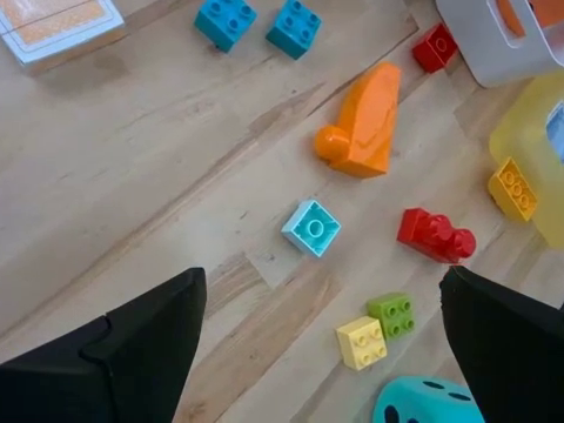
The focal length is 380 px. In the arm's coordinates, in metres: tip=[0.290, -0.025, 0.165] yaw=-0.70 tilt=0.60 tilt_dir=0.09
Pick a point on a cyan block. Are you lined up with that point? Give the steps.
Cyan block: pixel (311, 227)
Going straight down, the gripper lands at: (193, 256)
Gap right in the picture ≈ 0.088 m
Gap up in the picture ≈ 0.022 m
Picture right, in the arm's axes = (cos(yaw), sin(yaw)) = (cos(-0.70), sin(-0.70)) = (0.765, -0.644)
Picture up, in the arm's axes = (-sin(yaw), cos(yaw)) = (0.644, 0.765)
Move = gap right · picture right + gap up · picture up = 0.088 · (0.765, -0.644) + 0.022 · (0.644, 0.765) = (0.081, -0.040) m
Goal = tip + move = (0.290, -0.025) + (0.081, -0.040) = (0.371, -0.065) m
Distance to move = √(0.081² + (-0.040)²) = 0.090 m
Lined up (within 0.02 m)? 0.090 ≥ 0.02, so no
